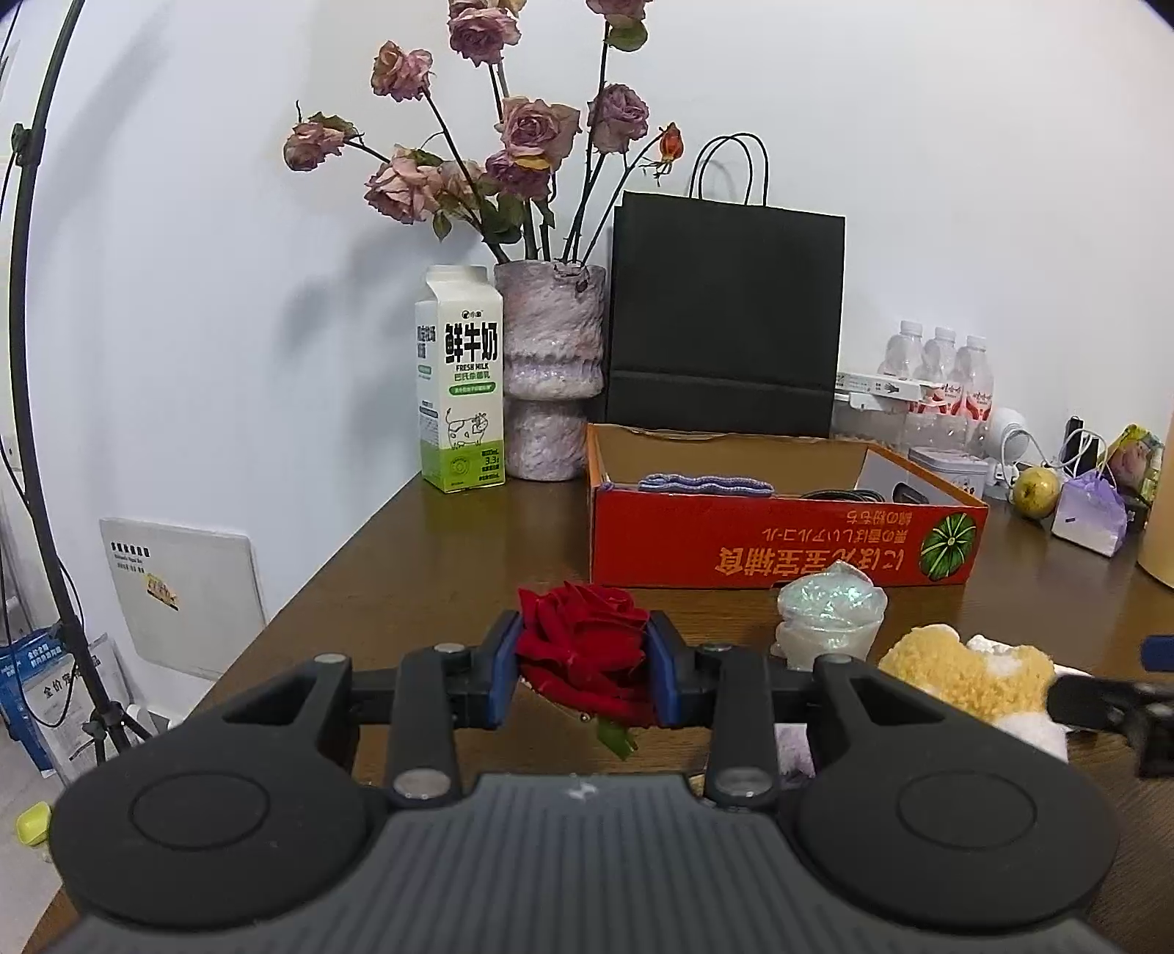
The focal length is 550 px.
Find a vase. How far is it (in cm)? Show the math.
Pixel: (552, 336)
Endpoints: (503, 370), (601, 372)
Size in pixels = √((601 - 503)² + (372 - 370)²) = 98 px
True size ≈ 10.6 cm
Distance = focal length · true size / size in pixels = 550 · 10.6 / 98 = 59.5 cm
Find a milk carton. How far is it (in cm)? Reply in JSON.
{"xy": [458, 319], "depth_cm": 51.6}
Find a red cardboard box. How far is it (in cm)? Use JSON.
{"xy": [690, 541], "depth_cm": 36.5}
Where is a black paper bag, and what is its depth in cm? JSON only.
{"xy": [723, 336], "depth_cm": 56.4}
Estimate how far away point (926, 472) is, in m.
0.460
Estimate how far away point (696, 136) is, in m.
0.592
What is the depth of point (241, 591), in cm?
80.4
